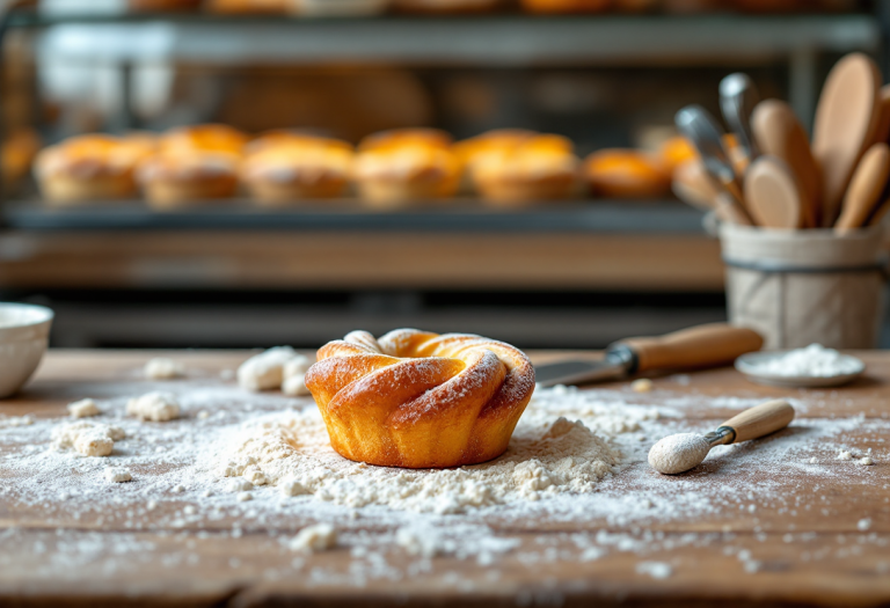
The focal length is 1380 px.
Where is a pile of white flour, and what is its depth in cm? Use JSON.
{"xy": [447, 490], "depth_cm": 60.8}
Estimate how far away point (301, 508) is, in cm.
59.8
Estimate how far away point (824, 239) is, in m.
0.83
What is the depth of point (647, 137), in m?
1.43
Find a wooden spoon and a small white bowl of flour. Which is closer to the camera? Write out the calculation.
Wooden spoon: pixel (845, 125), depth ≈ 87.7 cm
Small white bowl of flour: pixel (801, 367), depth ≈ 77.2 cm
Compare the depths: 77.2 < 87.7
Answer: small white bowl of flour
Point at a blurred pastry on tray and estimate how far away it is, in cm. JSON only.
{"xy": [90, 168], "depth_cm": 130.8}
